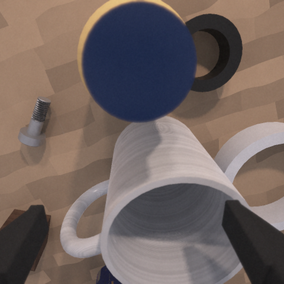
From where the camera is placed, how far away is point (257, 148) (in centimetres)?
17.4

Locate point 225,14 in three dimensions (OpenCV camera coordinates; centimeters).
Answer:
(5.8, -8.9, 16.1)

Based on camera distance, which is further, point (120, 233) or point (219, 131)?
point (219, 131)

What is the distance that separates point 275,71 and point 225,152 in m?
0.07

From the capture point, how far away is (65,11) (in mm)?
155

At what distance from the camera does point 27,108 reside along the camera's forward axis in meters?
0.18

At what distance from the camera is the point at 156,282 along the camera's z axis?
12.4 cm

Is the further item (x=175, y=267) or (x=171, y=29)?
(x=175, y=267)

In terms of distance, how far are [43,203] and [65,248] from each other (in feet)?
0.31

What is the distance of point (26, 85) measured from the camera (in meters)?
0.17

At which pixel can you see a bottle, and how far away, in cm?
[136,59], 5.9 cm

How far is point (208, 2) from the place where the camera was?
0.16 metres

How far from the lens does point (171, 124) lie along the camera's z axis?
165mm

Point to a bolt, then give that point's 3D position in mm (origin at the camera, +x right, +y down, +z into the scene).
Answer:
(35, 124), at (-79, -13, 168)

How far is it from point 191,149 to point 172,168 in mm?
29

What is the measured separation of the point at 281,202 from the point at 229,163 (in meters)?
0.09

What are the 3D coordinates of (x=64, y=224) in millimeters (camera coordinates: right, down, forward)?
(-50, 53, 146)

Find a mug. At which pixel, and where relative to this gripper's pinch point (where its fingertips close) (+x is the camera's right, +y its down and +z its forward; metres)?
(161,216), offset (0.018, 0.026, 0.077)

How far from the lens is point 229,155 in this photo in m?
0.18

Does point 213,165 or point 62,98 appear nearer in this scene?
point 213,165
